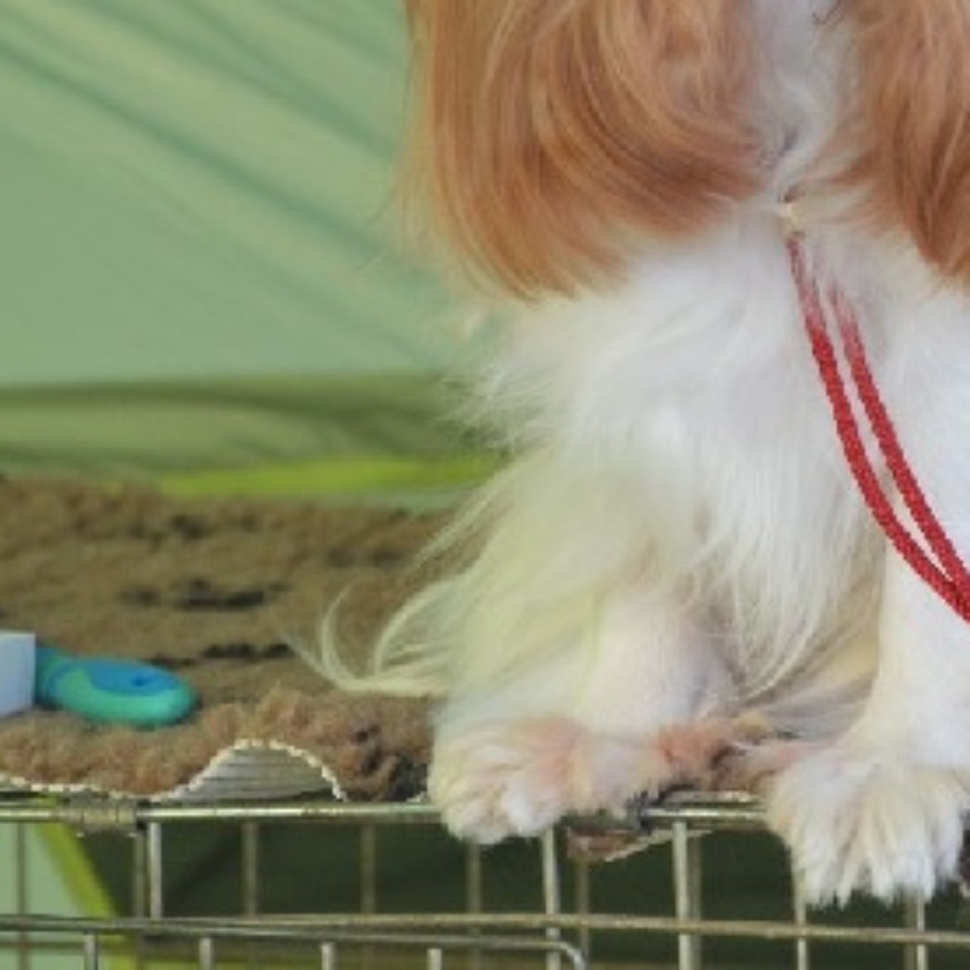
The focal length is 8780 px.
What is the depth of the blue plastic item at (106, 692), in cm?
283.6
